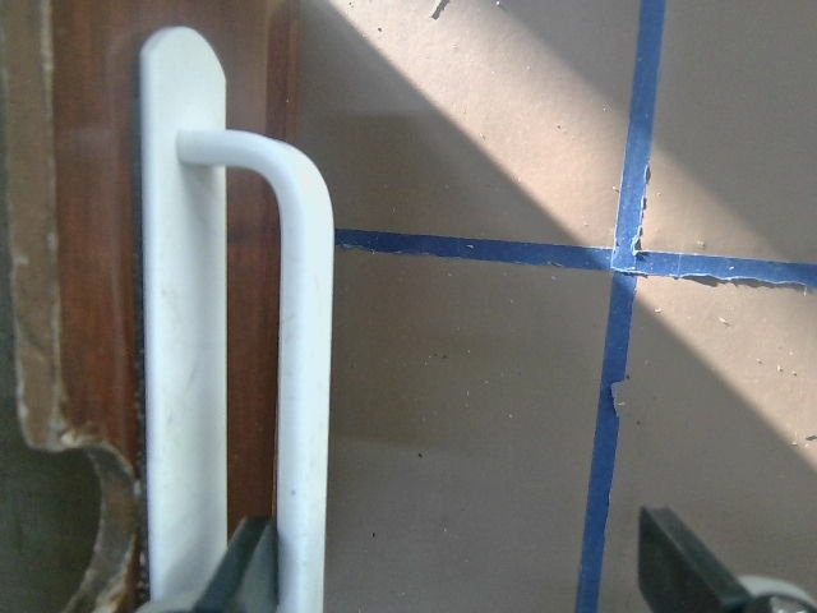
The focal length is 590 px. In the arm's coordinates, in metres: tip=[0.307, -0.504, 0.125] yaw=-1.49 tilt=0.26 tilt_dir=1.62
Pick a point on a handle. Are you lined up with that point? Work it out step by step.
Handle: at (188, 146)
Where the gripper would land: (504, 408)
Error right in the image ~ -0.052 m
Error up in the image ~ 0.098 m
Image right, in the arm's axes = (cos(yaw), sin(yaw)) = (cos(-1.49), sin(-1.49)) = (0.081, -0.997)
Image up, in the arm's axes = (-sin(yaw), cos(yaw)) = (0.997, 0.081)
Move = error right * image right + error up * image up = -0.052 * (0.081, -0.997) + 0.098 * (0.997, 0.081) = (0.093, 0.060) m
Target = tip + move = (0.307, -0.504) + (0.093, 0.060) = (0.400, -0.444) m
Distance to move = sqrt(0.093**2 + 0.060**2) = 0.111 m
Lined up (within 0.02 m)? 0.111 >= 0.02, so no
